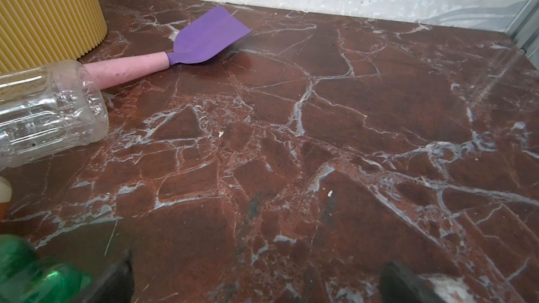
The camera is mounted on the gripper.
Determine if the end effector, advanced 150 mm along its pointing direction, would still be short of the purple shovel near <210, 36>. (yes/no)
Yes.
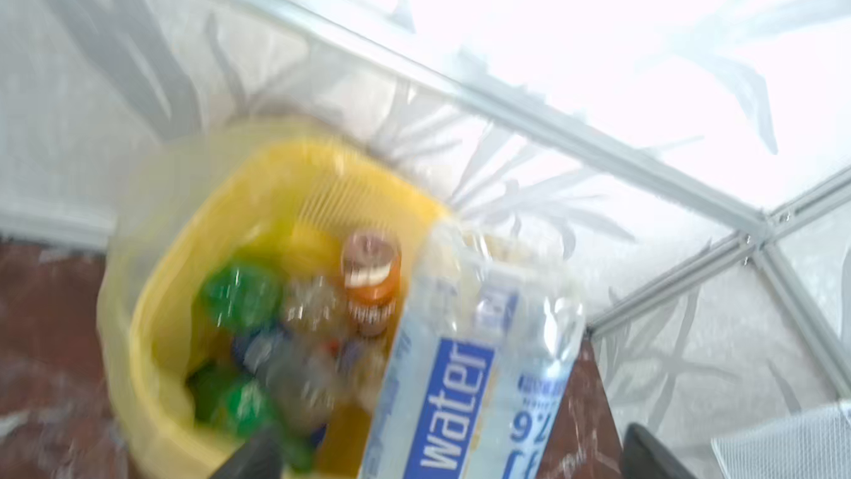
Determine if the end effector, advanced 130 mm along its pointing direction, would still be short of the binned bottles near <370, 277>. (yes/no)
Yes.
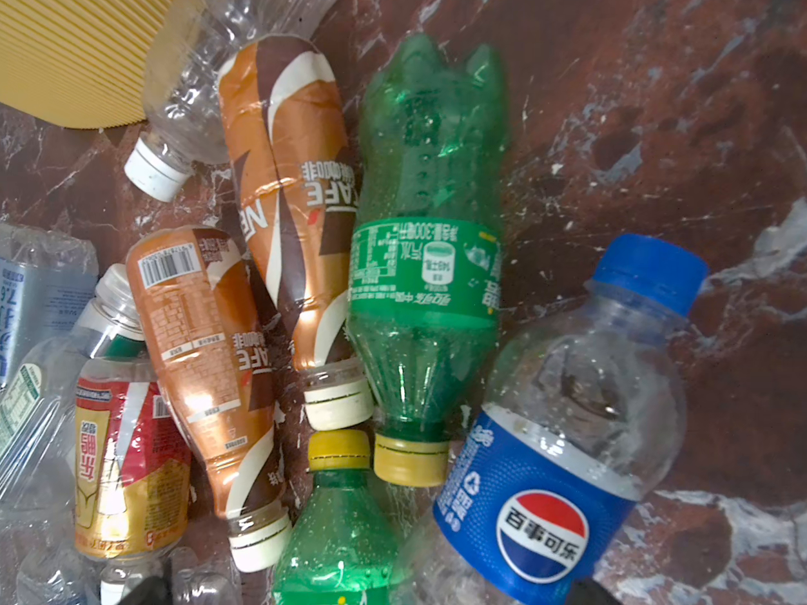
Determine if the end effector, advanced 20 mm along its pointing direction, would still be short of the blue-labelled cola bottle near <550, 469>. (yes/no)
Yes.
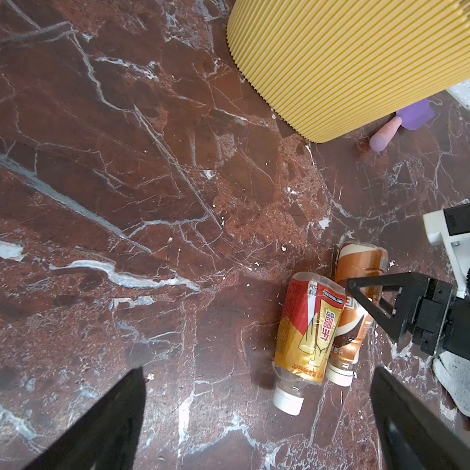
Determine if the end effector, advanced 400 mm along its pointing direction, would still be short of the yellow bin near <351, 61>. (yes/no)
No.
